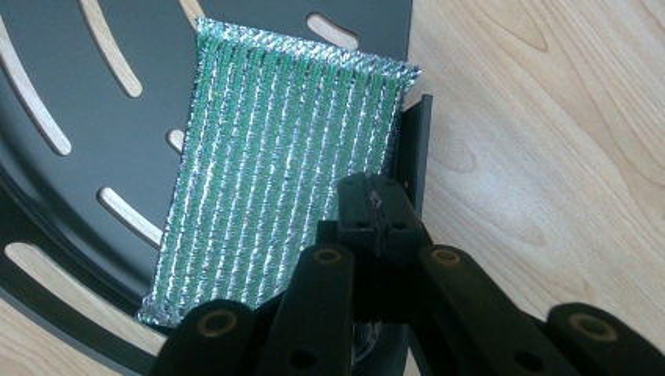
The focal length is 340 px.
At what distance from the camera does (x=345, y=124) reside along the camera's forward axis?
0.136 m

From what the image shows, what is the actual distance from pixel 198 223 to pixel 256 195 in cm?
2.7

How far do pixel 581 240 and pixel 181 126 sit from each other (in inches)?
7.72

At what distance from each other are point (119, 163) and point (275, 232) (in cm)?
7.7

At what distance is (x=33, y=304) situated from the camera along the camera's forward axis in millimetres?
116

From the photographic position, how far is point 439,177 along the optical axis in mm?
160

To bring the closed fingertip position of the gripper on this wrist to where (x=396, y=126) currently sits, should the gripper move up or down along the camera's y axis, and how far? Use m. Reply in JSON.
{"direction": "up", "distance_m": 0.031}

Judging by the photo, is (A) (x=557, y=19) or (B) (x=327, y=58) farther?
(A) (x=557, y=19)

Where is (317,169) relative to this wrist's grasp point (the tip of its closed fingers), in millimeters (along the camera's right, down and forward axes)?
(-15, -14, 26)

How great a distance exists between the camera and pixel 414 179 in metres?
0.104

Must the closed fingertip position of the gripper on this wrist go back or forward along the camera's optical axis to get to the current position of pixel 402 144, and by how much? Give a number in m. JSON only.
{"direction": "forward", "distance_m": 0.019}

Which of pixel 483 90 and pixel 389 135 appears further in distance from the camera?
pixel 483 90

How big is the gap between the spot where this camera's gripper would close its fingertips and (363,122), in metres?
0.040

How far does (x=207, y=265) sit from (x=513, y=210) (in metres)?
0.142

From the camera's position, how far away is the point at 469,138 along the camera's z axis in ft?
0.522

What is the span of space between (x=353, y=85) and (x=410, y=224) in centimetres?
7.3

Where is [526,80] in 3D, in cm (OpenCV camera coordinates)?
(9.1, -5.0, 15.9)

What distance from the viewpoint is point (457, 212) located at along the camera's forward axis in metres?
0.161

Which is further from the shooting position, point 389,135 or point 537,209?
point 537,209

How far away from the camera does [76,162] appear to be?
150 millimetres

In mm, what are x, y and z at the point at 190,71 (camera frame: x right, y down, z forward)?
(-62, -51, 150)

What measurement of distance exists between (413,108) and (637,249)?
138mm

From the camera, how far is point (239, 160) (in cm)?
13.9

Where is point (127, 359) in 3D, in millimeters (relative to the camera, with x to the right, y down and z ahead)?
(-72, 61, 120)

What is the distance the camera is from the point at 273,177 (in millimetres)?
140
